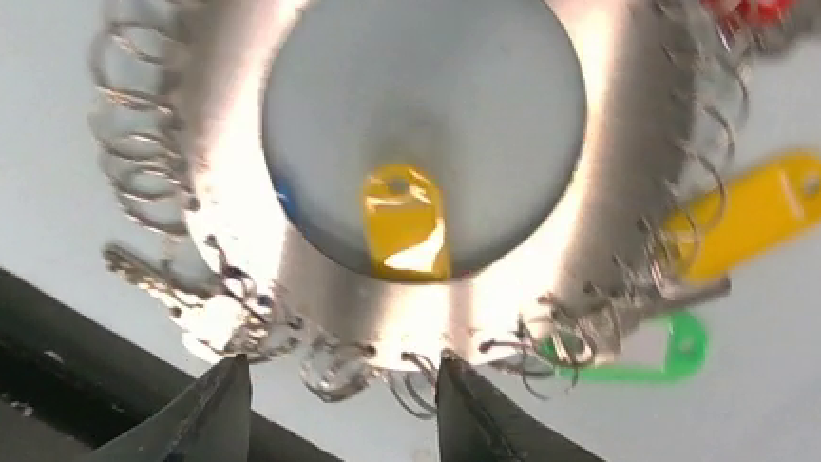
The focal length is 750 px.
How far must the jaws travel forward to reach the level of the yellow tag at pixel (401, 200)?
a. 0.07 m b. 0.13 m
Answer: a
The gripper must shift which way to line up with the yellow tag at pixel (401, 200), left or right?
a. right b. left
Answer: a
